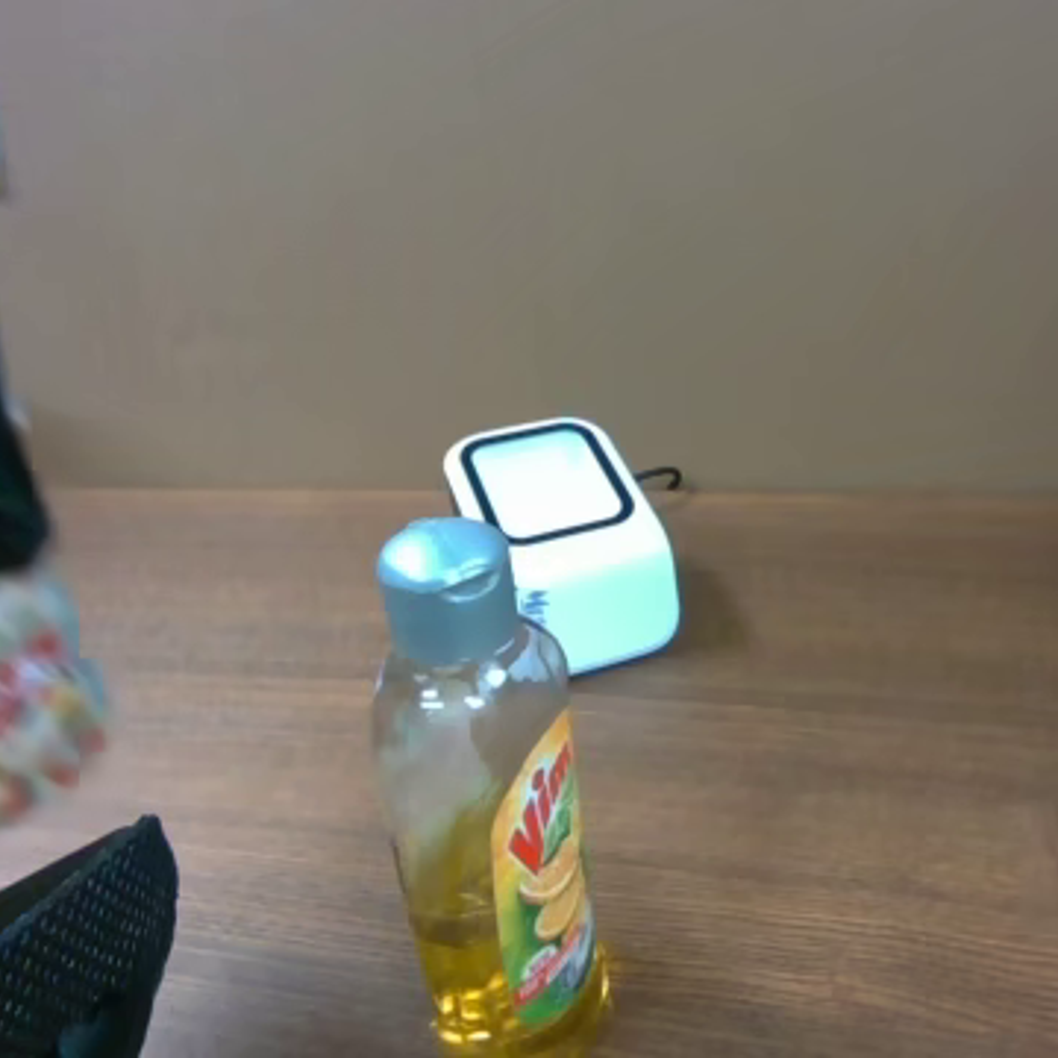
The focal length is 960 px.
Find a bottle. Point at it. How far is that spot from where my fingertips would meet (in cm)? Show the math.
Where the fingertips would meet: pixel (631, 877), depth ≈ 9.5 cm
Bottle: pixel (471, 721), depth ≈ 22.6 cm
Forward = object depth - fingertip depth = 22.6 - 9.5 = 13.1 cm
Right of the fingertips ≈ -3.8 cm
Down from the fingertips ≈ 1.1 cm
Total distance = sqrt(forward^2 + right^2 + down^2) = sqrt(13.1^2 + (-3.8)^2 + 1.1^2) = 13.7 cm
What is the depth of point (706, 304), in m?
0.58
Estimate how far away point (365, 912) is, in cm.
33.6
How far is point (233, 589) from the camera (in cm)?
56.5
